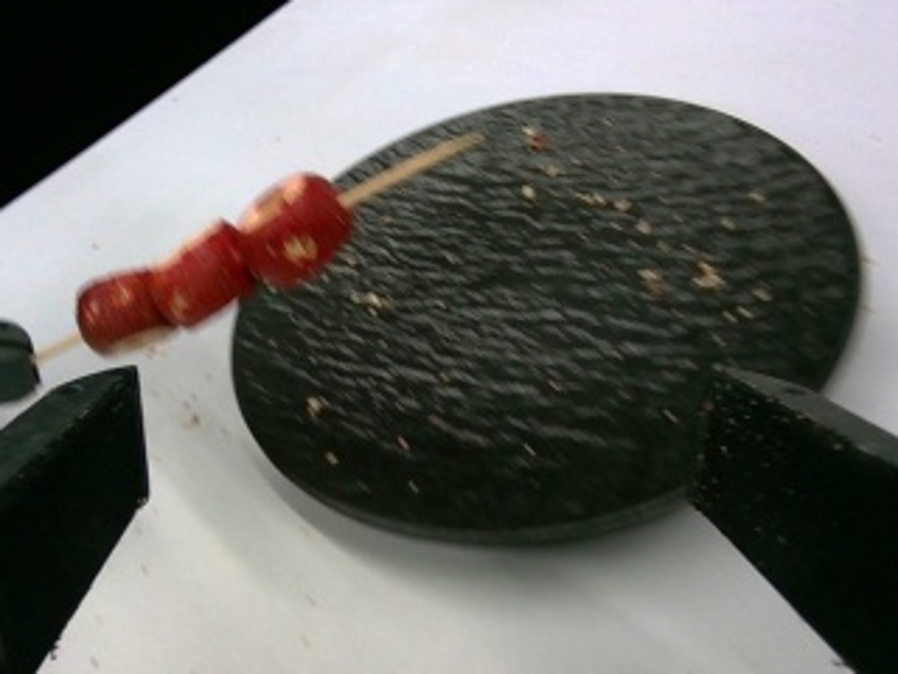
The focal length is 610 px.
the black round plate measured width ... 20 cm
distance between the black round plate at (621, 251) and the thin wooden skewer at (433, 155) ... 10 cm
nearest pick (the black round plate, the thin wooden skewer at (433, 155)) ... the black round plate
